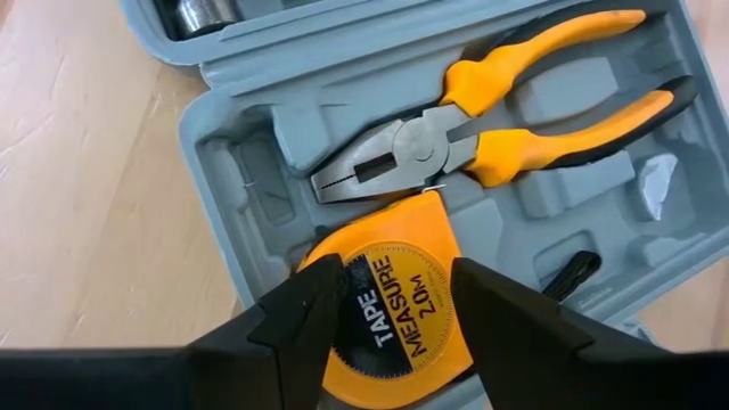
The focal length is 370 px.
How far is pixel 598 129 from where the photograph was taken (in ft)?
0.43

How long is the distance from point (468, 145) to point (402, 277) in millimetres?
49

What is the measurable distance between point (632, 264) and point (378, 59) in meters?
0.13

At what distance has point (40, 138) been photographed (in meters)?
0.11

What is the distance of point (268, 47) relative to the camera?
0.350 ft

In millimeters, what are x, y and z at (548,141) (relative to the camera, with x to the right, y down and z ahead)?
(61, -23, 125)

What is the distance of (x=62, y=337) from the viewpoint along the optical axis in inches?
4.32

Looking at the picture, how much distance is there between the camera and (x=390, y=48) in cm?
11.5

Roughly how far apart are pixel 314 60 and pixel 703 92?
0.490ft

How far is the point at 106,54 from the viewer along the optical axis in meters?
0.12

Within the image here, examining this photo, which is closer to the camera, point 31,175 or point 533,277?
point 31,175

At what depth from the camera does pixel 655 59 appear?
14.6cm

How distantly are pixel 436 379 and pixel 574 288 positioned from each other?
7.1cm

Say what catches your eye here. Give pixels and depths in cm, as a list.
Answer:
- orange tape measure (392, 302): 9.9 cm

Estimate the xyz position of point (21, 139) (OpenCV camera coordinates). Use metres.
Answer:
(-0.104, -0.021, 0.109)

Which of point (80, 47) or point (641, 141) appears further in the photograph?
point (641, 141)

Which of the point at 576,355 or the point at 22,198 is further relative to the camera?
the point at 22,198

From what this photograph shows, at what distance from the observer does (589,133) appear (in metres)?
0.13
